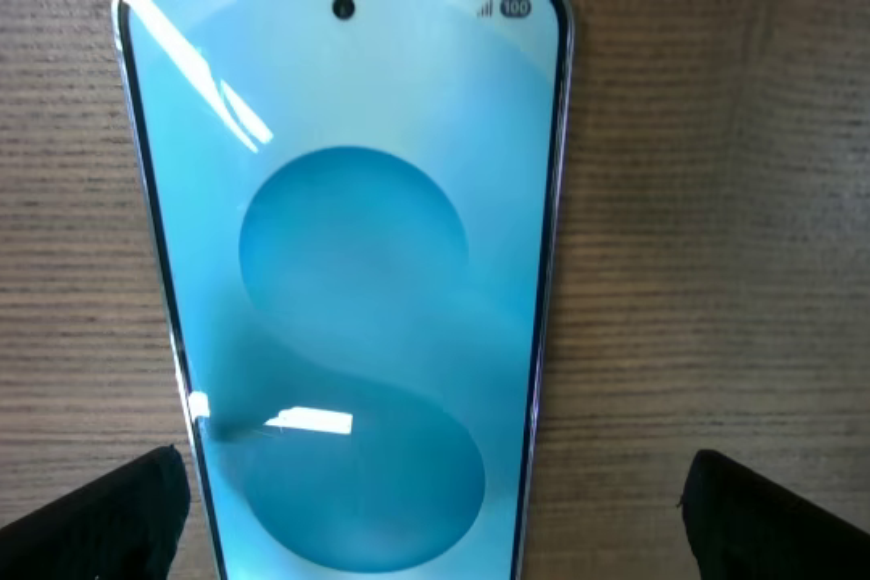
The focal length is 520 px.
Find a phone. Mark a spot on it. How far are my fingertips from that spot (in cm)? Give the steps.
Where the fingertips would meet: at (438, 476), depth ≈ 9.5 cm
Phone: at (348, 121), depth ≈ 8.7 cm
Ahead = object depth - fingertip depth = 8.7 - 9.5 = -0.8 cm
Right of the fingertips ≈ -1.5 cm
Down from the fingertips ≈ -6.2 cm
Distance = √(ahead² + right² + down²) = √((-0.8)² + (-1.5)² + (-6.2)²) = 6.4 cm
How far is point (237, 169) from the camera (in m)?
0.09
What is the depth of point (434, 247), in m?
0.10
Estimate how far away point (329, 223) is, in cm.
9.4
